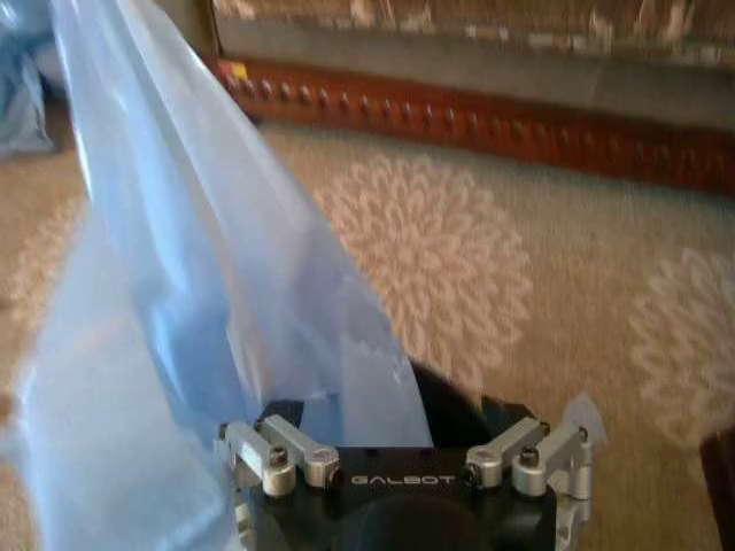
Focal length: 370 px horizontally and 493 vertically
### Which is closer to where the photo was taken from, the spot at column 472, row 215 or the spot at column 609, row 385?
spot at column 609, row 385

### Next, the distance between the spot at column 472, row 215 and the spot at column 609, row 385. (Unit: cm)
31.5

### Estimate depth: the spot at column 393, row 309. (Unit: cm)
62.0

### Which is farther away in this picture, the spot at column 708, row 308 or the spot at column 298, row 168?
spot at column 298, row 168

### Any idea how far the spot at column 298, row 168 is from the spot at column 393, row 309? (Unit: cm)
35.1

